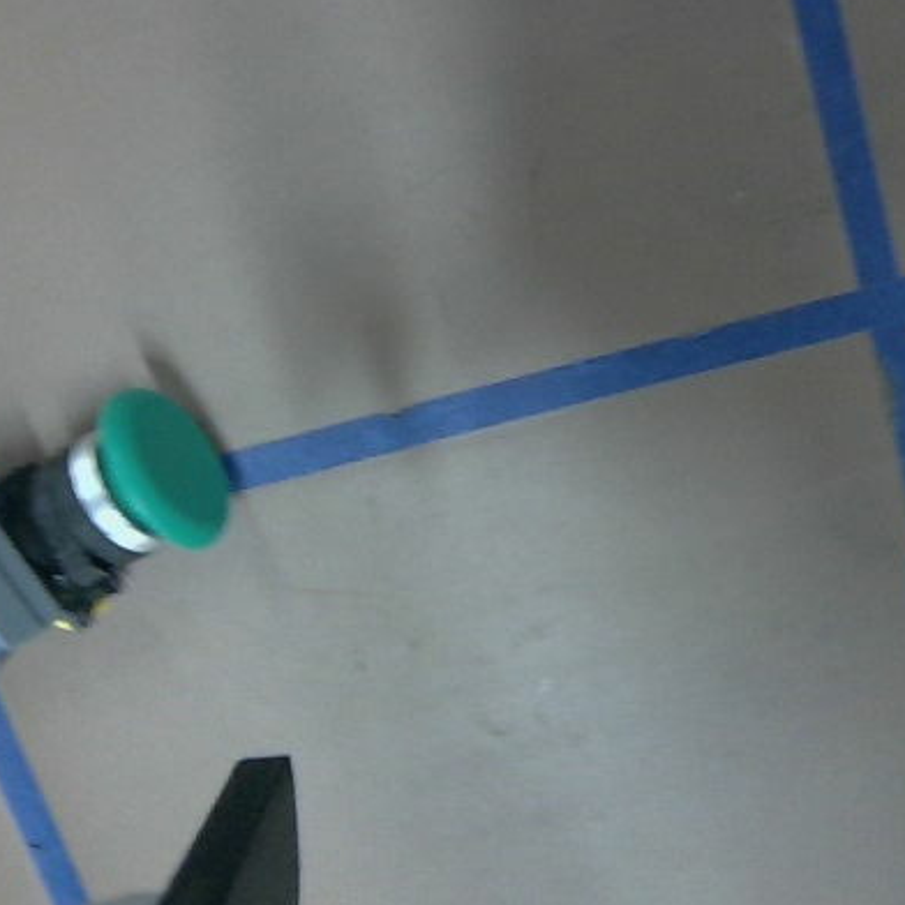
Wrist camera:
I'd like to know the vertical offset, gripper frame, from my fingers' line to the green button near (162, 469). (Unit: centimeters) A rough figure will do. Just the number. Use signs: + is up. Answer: 3
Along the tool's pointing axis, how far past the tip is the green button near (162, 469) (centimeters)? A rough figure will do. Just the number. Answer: 9
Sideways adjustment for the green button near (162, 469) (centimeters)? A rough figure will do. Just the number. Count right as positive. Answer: -10
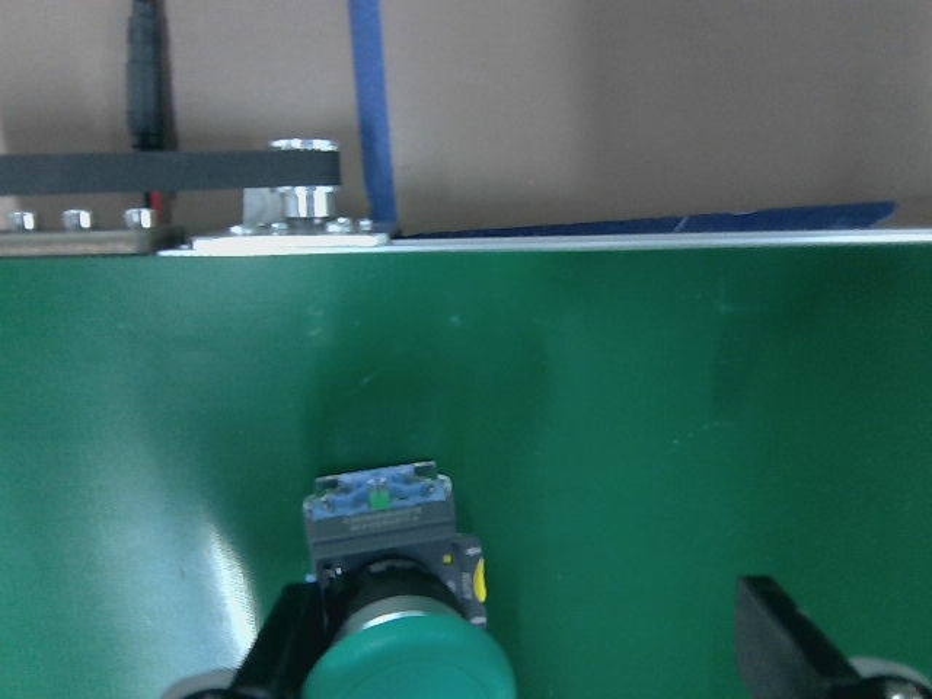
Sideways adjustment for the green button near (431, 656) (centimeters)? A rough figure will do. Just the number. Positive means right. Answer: -2
